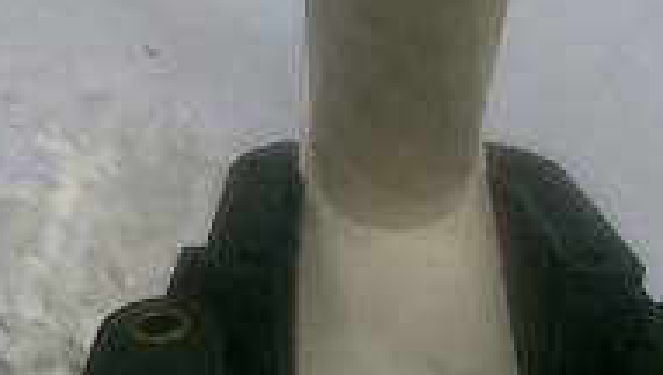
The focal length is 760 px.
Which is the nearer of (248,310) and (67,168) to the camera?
(248,310)

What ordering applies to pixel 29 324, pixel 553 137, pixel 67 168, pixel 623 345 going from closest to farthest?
1. pixel 623 345
2. pixel 29 324
3. pixel 67 168
4. pixel 553 137

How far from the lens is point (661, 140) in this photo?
9.55 inches

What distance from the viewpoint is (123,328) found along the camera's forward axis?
0.073 meters

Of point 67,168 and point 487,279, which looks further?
point 67,168

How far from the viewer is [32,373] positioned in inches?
6.46

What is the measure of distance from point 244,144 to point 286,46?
0.044m

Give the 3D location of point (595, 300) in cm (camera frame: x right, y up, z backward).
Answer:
(2.7, -1.2, -7.8)

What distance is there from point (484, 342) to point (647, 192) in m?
0.160

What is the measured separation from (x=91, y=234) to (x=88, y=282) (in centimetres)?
1.4

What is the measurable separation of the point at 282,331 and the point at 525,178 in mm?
39

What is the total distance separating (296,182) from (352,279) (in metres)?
0.017

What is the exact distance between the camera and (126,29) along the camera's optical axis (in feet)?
0.778

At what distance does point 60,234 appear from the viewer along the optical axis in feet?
0.608

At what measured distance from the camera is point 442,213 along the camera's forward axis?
10.0 cm

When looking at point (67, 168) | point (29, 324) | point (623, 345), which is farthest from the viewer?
point (67, 168)

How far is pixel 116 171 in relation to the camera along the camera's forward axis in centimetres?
20.1

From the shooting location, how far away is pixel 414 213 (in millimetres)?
98

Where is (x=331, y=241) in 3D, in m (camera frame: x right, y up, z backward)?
(0.000, -0.007, -0.097)

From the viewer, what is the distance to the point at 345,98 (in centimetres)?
8.7

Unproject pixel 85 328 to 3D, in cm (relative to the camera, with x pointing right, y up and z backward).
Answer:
(-5.6, -3.2, -17.1)

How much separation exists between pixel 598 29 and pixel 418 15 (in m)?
0.220
